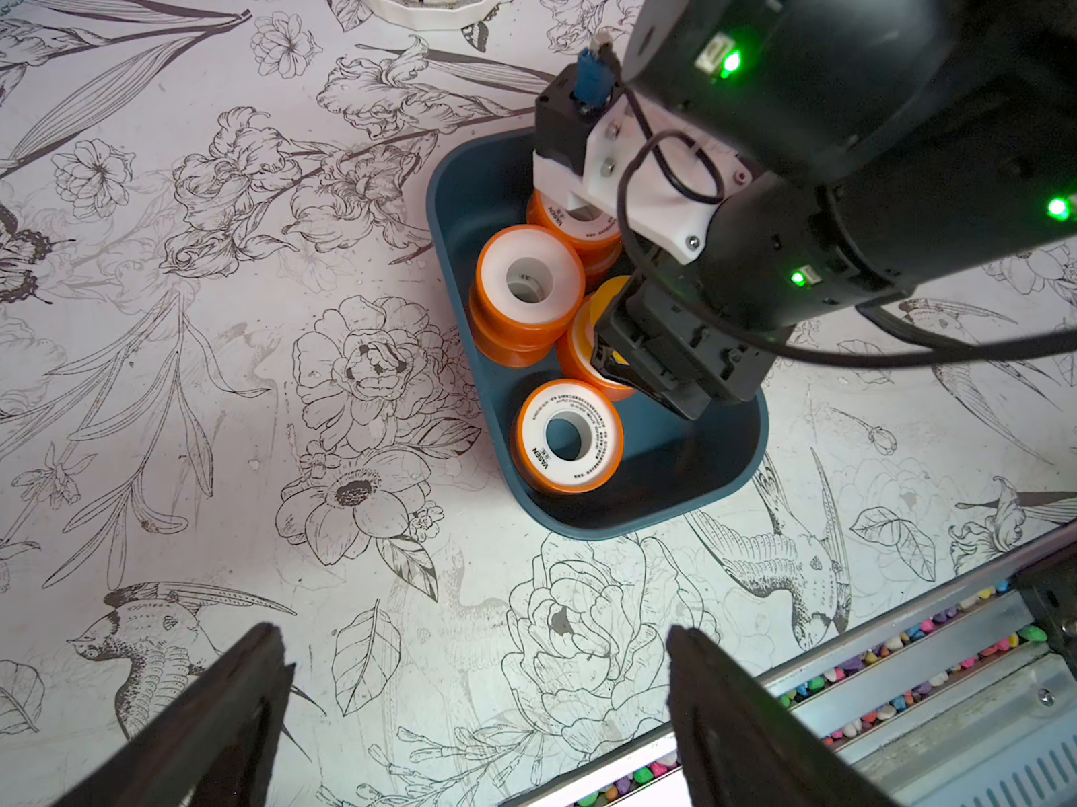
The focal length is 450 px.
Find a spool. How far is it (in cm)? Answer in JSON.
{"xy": [566, 399], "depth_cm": 29.7}
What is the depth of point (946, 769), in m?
0.286
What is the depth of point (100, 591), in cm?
26.8
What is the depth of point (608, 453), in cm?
29.0
